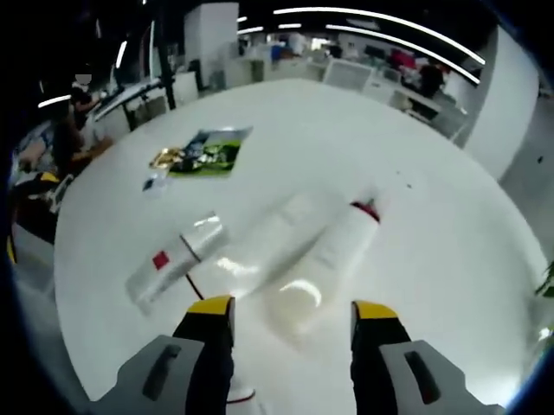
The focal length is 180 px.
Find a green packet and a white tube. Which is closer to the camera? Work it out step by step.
Green packet: at (210, 155), depth ≈ 27.1 cm
White tube: at (251, 259), depth ≈ 14.7 cm
Compare the depths: 14.7 < 27.1
Closer to the camera: white tube
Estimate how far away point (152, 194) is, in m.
0.21
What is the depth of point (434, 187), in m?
0.27
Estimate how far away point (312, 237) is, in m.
0.19
